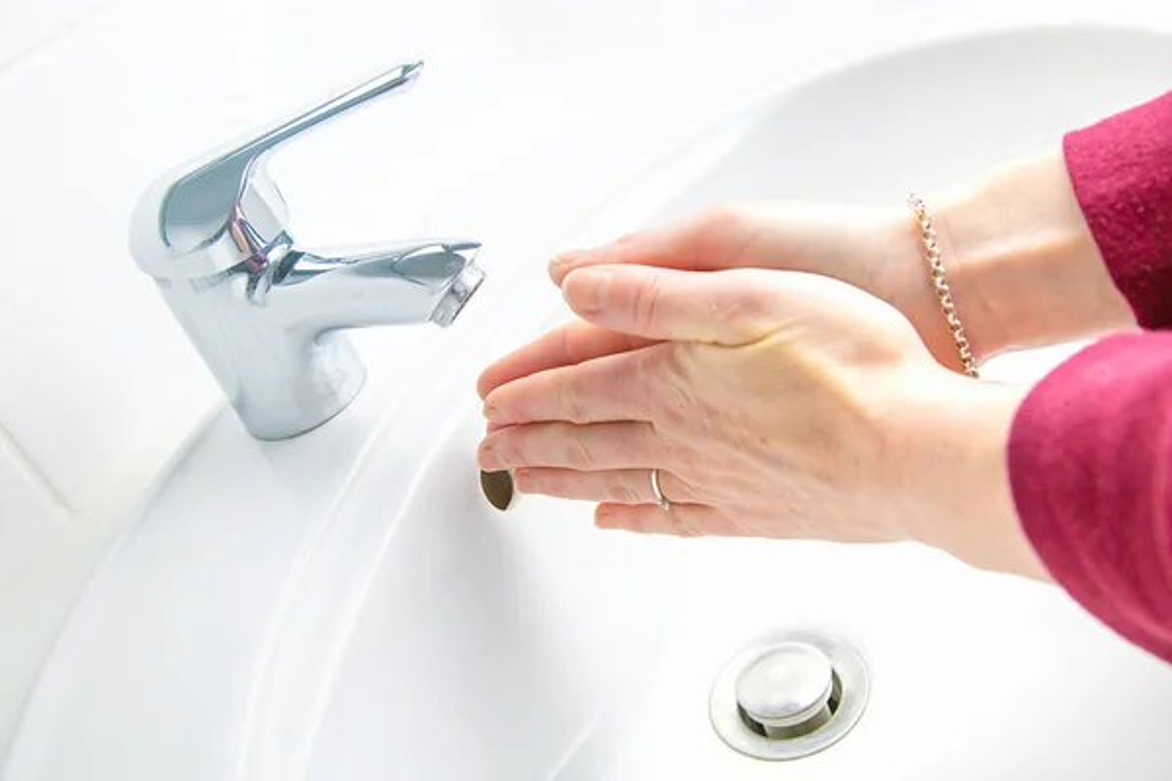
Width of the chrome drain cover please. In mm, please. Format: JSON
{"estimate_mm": 66}
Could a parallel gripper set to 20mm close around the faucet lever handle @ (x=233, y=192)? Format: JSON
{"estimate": false}
